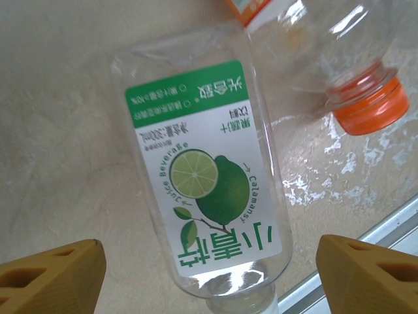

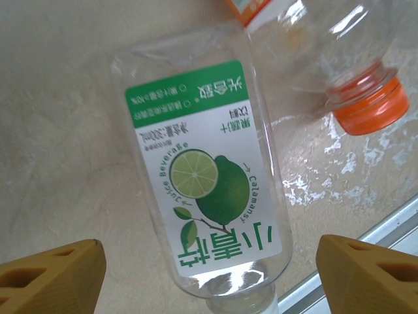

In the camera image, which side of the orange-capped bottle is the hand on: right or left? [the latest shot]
Left.
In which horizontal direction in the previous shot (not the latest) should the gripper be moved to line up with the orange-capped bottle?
Right.
